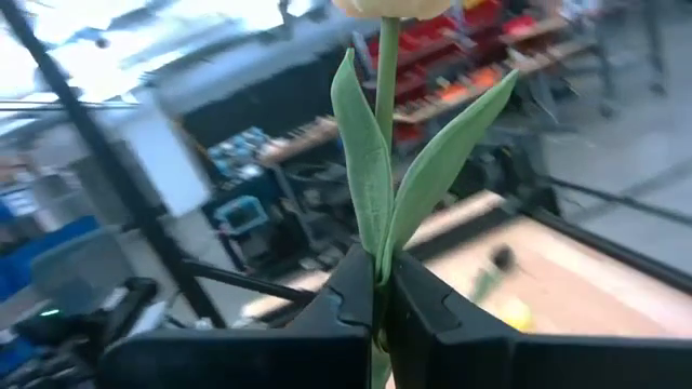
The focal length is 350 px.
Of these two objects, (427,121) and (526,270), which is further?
(427,121)

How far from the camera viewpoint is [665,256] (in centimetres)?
156.7

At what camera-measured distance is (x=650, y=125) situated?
274.8 cm

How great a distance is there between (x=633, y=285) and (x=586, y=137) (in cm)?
308.8

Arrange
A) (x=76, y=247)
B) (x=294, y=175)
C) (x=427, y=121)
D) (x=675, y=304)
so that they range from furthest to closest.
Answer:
1. (x=427, y=121)
2. (x=294, y=175)
3. (x=76, y=247)
4. (x=675, y=304)

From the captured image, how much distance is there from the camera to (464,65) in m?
3.514

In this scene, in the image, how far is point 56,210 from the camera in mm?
3698

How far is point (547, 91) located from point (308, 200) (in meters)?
2.573

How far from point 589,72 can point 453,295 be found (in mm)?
4311

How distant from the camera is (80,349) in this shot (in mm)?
658

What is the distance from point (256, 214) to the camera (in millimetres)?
2738

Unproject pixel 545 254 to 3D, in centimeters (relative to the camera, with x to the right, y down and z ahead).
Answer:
(36.7, 10.8, 64.4)

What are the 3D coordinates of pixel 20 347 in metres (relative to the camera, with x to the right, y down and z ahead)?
(-0.586, 0.270, 0.619)

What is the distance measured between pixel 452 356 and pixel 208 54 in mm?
5208

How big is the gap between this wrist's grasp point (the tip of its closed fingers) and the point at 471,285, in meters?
0.604

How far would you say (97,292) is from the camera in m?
1.598

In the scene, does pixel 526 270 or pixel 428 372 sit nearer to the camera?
pixel 428 372

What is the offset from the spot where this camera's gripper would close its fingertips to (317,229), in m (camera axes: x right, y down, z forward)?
(-0.282, 0.278, 3.010)

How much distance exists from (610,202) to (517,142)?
25.49 inches

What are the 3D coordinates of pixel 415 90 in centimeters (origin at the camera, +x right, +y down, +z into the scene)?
(81.7, -127.6, 419.2)

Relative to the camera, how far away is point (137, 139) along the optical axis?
4.878m

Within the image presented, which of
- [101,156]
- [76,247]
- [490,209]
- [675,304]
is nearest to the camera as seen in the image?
[675,304]

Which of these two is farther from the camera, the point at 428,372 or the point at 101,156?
the point at 101,156

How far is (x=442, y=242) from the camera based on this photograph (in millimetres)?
801

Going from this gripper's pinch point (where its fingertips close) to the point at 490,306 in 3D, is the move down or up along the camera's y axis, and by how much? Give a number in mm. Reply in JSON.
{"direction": "down", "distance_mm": 168}

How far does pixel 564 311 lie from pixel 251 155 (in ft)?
8.478

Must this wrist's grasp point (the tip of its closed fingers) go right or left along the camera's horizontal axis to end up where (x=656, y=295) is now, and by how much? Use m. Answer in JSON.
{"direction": "right", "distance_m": 0.418}
